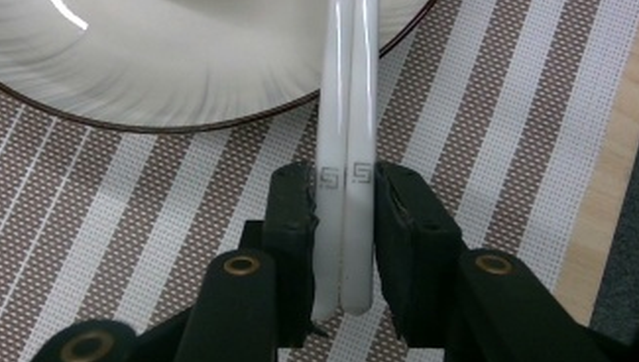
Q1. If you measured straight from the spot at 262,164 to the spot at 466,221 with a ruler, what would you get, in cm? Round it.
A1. About 7 cm.

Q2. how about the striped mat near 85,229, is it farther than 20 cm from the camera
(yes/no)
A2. No.

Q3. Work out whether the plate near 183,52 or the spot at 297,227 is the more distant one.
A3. The plate near 183,52.

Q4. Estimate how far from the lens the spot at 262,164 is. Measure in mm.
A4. About 141 mm.

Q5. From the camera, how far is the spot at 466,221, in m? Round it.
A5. About 0.14 m.

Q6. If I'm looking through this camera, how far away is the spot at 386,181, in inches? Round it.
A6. About 4 in.

